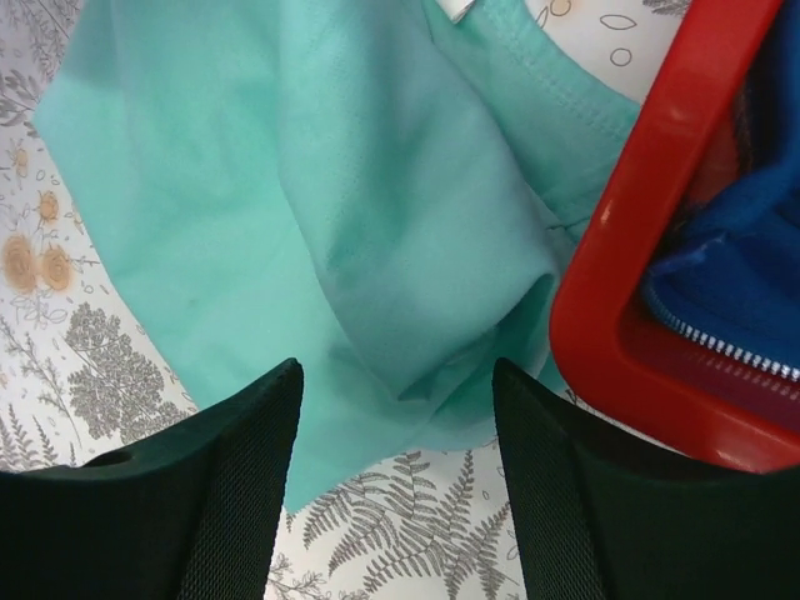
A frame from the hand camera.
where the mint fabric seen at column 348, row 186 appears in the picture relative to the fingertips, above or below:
above
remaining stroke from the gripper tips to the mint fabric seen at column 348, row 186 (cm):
4.0
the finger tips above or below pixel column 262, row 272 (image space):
below
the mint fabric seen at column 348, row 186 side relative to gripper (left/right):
left
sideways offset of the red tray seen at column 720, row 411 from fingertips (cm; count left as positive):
-6.5
